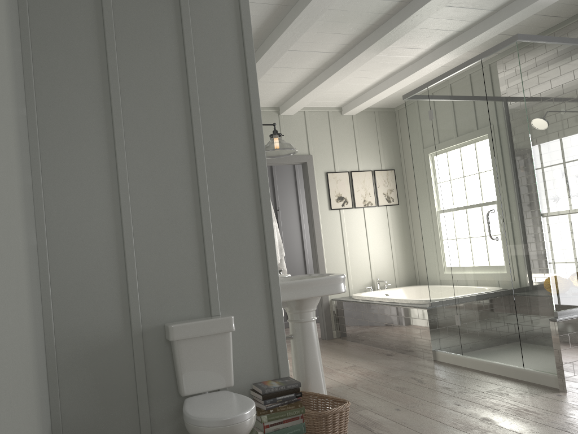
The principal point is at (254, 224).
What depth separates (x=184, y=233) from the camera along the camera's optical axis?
8.33 ft

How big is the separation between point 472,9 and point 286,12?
1495 millimetres

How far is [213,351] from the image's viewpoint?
7.94 feet

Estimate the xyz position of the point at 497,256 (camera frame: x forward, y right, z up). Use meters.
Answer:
(3.66, 1.78, -0.23)

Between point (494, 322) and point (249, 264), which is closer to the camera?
point (249, 264)

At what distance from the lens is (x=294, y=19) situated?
139 inches

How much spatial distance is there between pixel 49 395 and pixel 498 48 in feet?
11.6

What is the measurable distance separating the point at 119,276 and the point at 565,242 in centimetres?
289

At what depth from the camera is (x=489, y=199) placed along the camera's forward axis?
368 centimetres

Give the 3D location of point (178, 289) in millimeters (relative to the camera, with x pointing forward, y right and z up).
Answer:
(2504, -379, -322)

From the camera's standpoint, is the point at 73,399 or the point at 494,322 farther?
the point at 494,322

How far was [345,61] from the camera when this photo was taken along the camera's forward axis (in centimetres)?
451

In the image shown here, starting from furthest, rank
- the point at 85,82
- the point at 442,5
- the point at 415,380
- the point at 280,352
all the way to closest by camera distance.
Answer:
1. the point at 415,380
2. the point at 442,5
3. the point at 280,352
4. the point at 85,82

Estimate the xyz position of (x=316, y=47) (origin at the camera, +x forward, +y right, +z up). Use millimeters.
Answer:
(4276, 540, 1521)

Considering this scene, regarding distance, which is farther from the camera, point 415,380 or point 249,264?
point 415,380

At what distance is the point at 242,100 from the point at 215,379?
146cm

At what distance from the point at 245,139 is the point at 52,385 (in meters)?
1.54

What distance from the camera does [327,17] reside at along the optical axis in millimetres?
3747

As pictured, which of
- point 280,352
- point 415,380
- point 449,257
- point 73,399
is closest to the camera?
point 73,399

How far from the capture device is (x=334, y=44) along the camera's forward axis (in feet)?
14.0

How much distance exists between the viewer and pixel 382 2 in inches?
142

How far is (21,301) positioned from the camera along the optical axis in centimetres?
137

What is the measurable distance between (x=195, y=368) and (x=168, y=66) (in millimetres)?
1528
